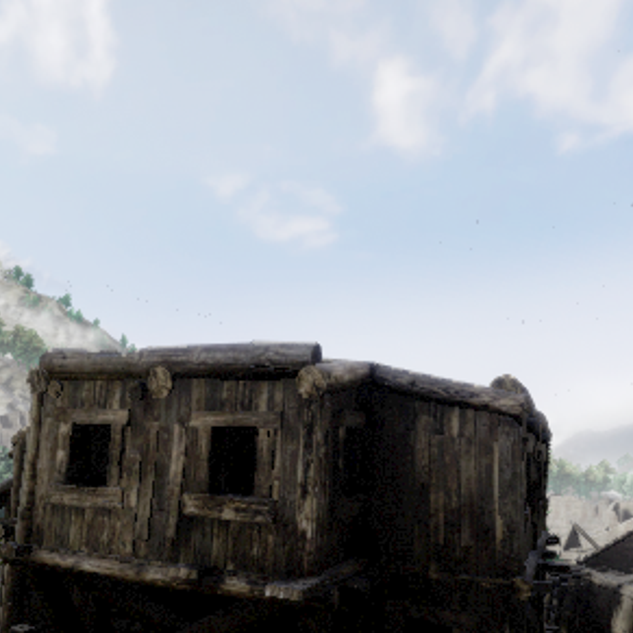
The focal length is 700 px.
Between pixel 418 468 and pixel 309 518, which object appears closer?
pixel 309 518

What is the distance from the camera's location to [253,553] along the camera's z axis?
8.55 metres

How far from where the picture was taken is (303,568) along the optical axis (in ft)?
26.9

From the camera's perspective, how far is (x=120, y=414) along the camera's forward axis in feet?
31.9

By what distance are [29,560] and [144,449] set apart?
252 cm

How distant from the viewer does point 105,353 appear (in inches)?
406

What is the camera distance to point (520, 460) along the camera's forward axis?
33.2 ft

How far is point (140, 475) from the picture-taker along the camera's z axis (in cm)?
943

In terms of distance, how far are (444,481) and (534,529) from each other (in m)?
4.73

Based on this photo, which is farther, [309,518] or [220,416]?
[220,416]

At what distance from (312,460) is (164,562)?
2.51 meters

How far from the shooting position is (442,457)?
34.1 ft

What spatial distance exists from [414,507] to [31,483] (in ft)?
19.1

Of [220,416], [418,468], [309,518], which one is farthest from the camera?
[418,468]

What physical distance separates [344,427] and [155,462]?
2.69 m

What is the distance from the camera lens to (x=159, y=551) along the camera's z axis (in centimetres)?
900

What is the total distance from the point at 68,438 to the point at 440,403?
5.63 m

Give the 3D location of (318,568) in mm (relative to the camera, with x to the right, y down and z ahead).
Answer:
(21, 3210, 8283)

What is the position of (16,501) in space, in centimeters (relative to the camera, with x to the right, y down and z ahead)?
(-582, 362, 1263)

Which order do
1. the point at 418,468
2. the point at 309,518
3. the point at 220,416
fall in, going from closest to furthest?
the point at 309,518 → the point at 220,416 → the point at 418,468

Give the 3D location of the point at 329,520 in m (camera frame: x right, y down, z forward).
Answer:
(0.16, 2.77, 8.91)

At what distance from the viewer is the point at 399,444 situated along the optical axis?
421 inches
